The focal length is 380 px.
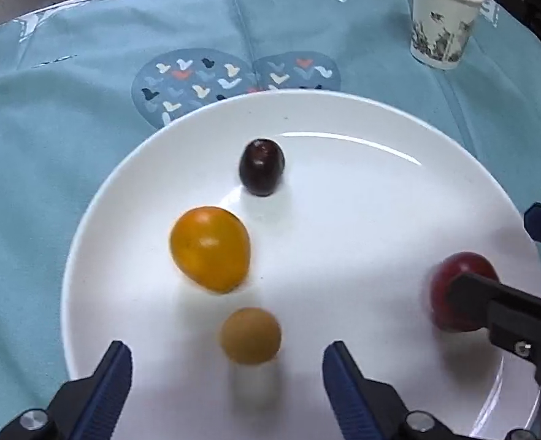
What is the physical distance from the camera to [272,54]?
30.3 cm

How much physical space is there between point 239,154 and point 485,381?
0.19 meters

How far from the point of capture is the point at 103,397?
81mm

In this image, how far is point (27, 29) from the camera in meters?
0.34

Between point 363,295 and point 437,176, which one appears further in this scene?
point 437,176

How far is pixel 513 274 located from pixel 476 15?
241 millimetres

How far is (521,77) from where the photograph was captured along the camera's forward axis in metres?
0.33

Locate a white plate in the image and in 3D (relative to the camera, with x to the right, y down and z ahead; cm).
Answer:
(379, 229), at (6.4, 0.5, 21.4)

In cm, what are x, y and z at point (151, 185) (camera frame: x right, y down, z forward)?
(-6.6, -2.0, 20.3)

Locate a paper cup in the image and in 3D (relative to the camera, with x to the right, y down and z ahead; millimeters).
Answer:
(444, 20), at (160, -180, 279)

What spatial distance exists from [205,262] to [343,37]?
0.27 m

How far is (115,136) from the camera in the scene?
24.7cm

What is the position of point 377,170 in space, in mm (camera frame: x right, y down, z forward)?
(68, -32, 233)

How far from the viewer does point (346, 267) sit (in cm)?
20.0

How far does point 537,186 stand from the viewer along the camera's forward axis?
0.25 m

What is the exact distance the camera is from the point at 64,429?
2.52 inches

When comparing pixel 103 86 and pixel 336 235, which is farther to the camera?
pixel 103 86

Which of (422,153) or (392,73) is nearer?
(422,153)

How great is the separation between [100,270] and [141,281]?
23mm
